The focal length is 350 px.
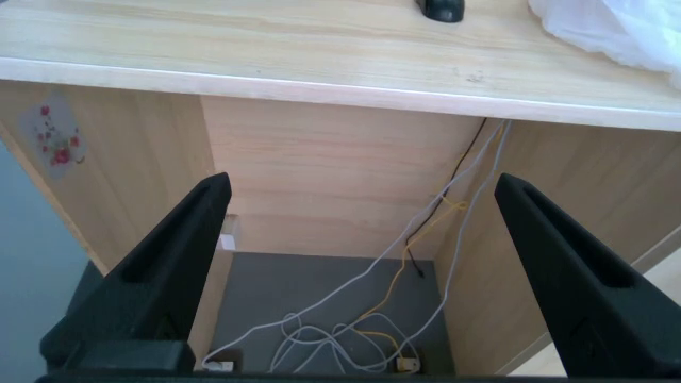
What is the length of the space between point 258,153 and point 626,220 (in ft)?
2.620

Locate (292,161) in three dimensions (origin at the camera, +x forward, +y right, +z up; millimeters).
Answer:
(973, -129, 107)

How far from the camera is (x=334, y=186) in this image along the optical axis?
1.044m

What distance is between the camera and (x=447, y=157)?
0.962m

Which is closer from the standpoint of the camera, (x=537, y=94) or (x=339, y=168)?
(x=537, y=94)

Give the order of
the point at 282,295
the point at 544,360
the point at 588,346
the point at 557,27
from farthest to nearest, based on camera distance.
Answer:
the point at 282,295
the point at 544,360
the point at 557,27
the point at 588,346

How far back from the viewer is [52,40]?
298 millimetres

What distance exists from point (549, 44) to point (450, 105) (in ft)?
0.674

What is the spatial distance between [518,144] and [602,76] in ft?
1.544

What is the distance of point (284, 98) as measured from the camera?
0.290m

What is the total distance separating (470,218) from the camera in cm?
102.2

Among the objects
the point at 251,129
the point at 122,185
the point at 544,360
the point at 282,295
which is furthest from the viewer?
the point at 282,295

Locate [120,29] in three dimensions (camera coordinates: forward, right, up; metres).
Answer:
(0.329, -0.207, 0.163)

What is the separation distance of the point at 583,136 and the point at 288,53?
0.562 meters

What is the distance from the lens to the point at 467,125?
88.4cm

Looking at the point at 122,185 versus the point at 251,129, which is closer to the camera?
the point at 122,185

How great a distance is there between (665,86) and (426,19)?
25.5 centimetres

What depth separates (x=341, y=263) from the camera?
1.255 meters

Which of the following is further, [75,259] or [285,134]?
[75,259]

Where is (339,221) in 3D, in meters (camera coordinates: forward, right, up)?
(1.161, 0.006, -0.074)

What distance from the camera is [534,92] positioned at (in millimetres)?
313

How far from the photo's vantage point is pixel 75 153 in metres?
0.433

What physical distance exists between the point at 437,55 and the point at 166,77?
0.253 metres
